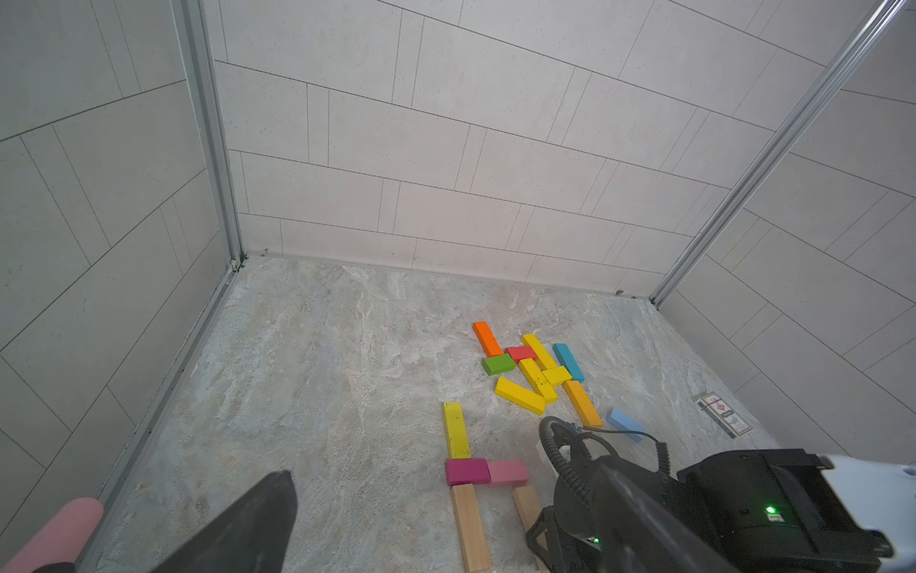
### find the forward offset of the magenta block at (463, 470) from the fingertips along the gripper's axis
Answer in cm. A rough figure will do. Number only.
23

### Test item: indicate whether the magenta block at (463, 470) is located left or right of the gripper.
right

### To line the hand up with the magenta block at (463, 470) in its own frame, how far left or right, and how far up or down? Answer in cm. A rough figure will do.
2 right / 30 down

